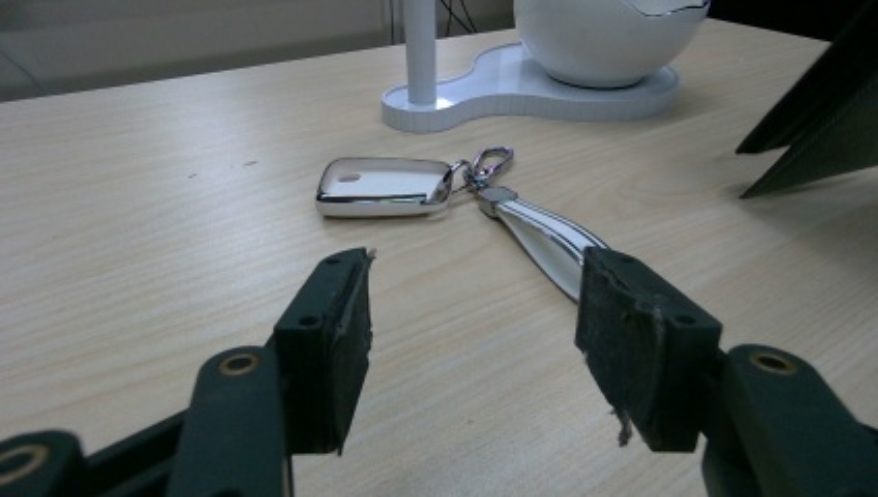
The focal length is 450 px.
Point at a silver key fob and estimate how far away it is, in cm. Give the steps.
Pixel: (369, 187)
Edge pixels: (319, 187), (450, 187)
Size in the image = 450 − 319 = 131 px
Actual size ≈ 6.5 cm
Depth = focal length × actual size / size in the image = 450 × 6.5 / 131 = 22.3 cm
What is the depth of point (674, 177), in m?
0.26
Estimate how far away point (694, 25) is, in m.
0.30
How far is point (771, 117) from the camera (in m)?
0.23
